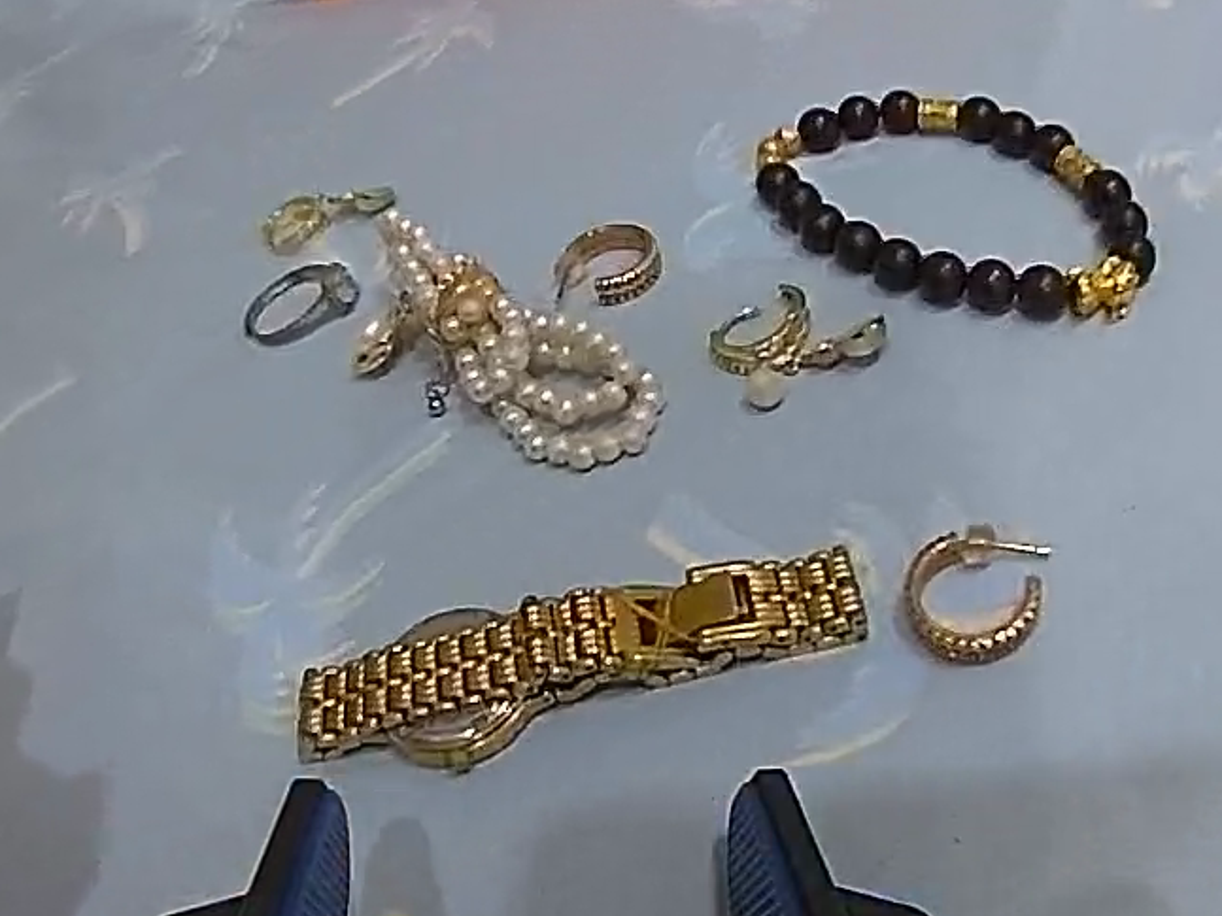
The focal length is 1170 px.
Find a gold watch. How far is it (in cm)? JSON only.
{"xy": [452, 692], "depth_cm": 15.1}
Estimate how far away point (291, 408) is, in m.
0.207
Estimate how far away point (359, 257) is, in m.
0.233
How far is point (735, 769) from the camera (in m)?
0.138
